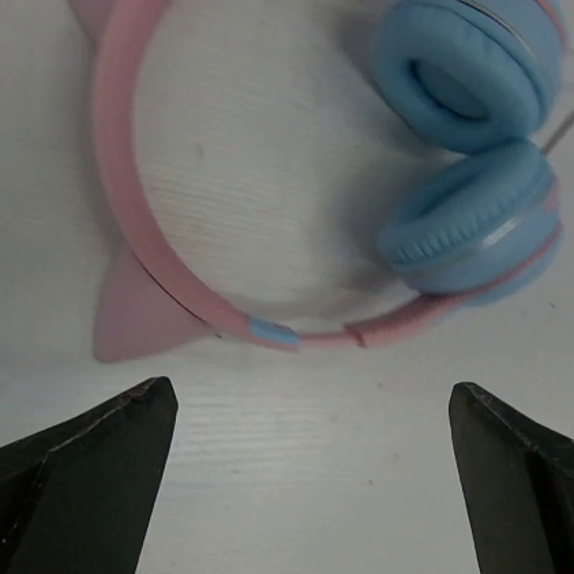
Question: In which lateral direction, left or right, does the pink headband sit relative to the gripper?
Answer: left

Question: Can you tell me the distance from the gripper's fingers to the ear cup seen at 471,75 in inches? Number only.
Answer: 5.7

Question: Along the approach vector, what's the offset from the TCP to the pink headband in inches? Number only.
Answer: 2.9

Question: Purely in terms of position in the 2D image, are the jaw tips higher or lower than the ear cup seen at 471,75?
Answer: lower

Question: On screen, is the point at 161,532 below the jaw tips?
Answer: yes

